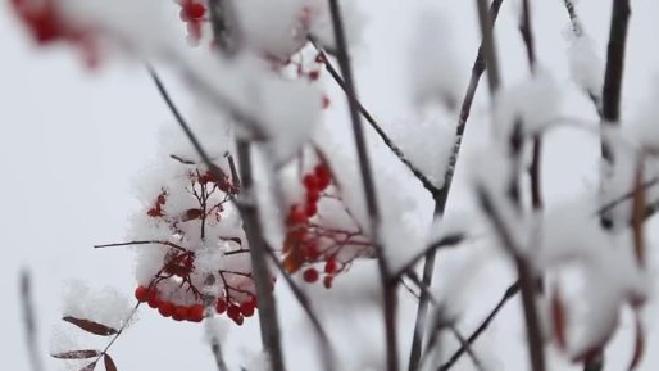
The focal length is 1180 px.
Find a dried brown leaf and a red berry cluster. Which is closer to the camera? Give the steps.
Dried brown leaf: pixel (637, 345), depth ~ 59.7 cm
Red berry cluster: pixel (318, 235), depth ~ 71.1 cm
Comparison: 59.7 < 71.1
Closer: dried brown leaf
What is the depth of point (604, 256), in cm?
57.4
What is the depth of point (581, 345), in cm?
58.2
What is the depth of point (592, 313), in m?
0.576
